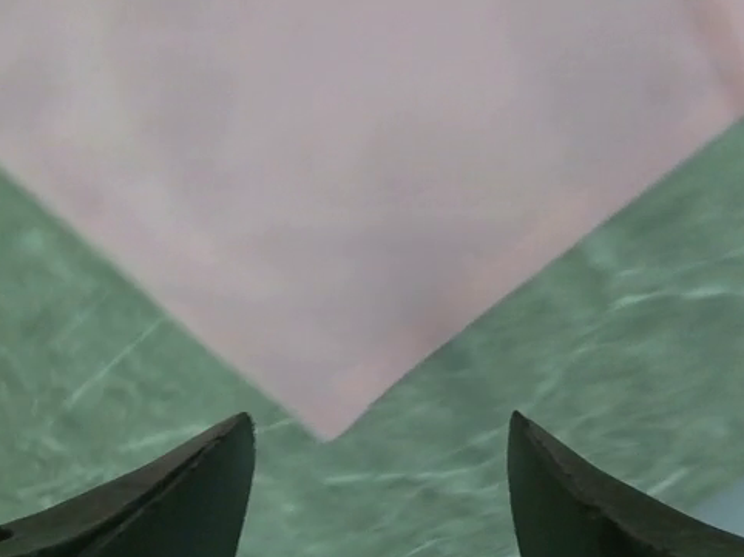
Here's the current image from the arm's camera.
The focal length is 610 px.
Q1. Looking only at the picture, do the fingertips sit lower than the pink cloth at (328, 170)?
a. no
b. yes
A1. b

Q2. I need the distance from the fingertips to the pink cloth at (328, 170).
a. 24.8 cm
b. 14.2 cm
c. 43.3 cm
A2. b

